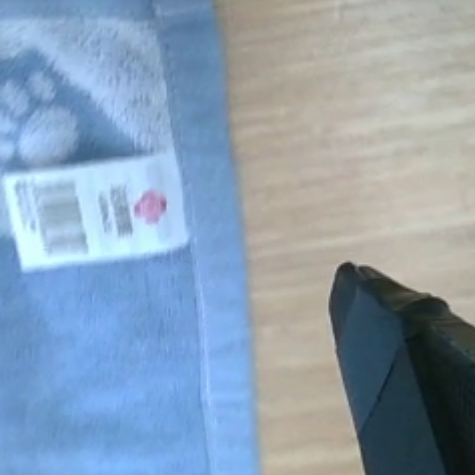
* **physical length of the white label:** 52 millimeters
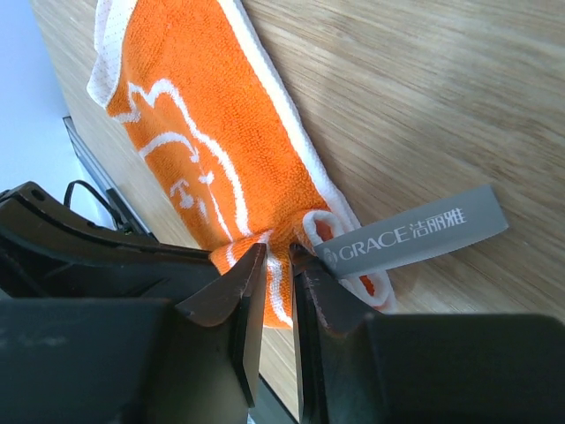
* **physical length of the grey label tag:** 53 millimeters
